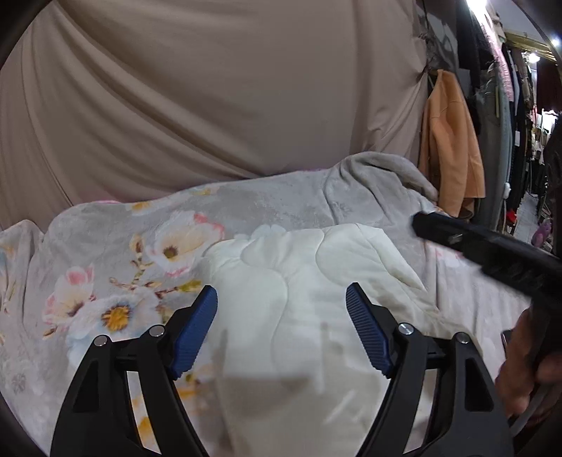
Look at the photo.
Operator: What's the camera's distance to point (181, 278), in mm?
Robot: 369 mm
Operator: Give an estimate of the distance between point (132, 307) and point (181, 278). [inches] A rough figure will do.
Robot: 4 in
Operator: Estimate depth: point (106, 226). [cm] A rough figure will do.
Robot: 45 cm
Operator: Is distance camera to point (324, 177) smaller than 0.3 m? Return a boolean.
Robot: False
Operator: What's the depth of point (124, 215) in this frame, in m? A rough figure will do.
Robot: 0.49 m
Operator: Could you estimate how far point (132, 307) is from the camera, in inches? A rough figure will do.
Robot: 12 in
